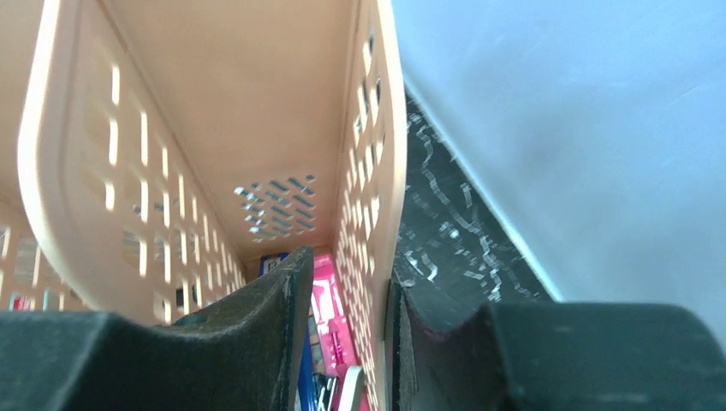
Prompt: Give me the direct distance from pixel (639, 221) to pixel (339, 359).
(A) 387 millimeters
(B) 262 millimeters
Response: (B)

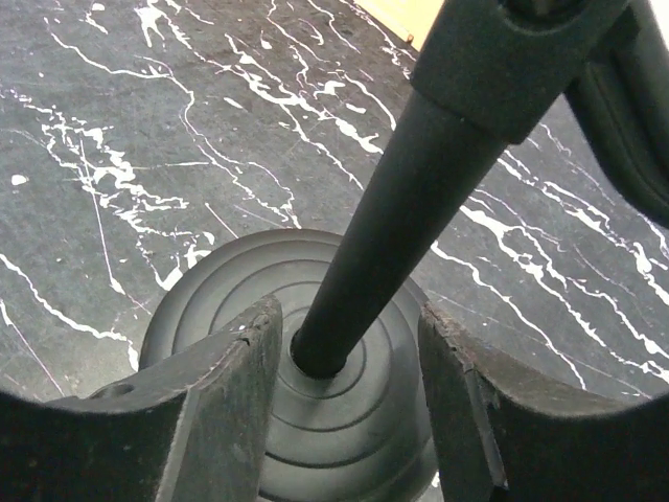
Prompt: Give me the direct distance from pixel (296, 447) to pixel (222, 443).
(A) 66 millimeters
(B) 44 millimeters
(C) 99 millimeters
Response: (A)

